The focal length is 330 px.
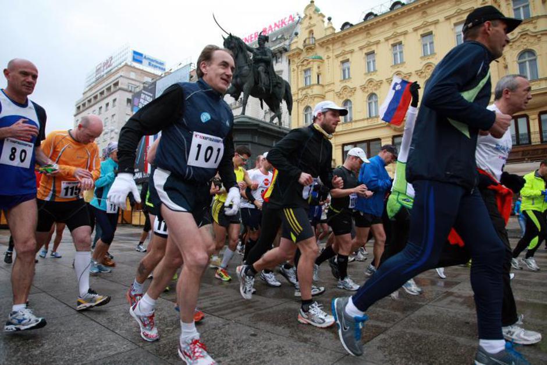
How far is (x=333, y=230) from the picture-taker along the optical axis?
4277mm

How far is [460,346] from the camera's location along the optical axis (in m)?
2.21

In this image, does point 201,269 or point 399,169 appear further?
point 399,169

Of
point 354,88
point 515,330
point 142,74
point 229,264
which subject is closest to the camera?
point 515,330

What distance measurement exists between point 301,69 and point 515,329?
3205cm

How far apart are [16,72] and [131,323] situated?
232cm

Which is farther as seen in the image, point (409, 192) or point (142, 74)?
point (142, 74)

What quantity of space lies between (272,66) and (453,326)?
10.7 m

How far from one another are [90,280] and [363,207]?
3.79 m

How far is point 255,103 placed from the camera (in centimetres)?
3912

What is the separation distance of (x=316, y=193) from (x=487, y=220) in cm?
181

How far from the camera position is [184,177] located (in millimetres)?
2244

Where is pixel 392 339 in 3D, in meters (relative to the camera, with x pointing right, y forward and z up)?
(0.84, 2.32, -1.10)

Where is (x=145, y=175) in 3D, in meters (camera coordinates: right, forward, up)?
(-10.60, 27.31, 0.60)

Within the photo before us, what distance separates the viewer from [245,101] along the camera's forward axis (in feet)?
37.2

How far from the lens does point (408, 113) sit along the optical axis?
275 cm

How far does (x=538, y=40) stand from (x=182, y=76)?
3191cm

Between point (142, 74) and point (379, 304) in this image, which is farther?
point (142, 74)

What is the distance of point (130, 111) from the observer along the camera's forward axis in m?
62.8

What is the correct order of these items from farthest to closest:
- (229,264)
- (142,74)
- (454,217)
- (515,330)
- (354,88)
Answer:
1. (142,74)
2. (354,88)
3. (229,264)
4. (515,330)
5. (454,217)

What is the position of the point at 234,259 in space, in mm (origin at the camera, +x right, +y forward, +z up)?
(-785, 6703, -1564)

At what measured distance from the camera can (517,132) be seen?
2222 cm

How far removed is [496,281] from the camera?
1.92m
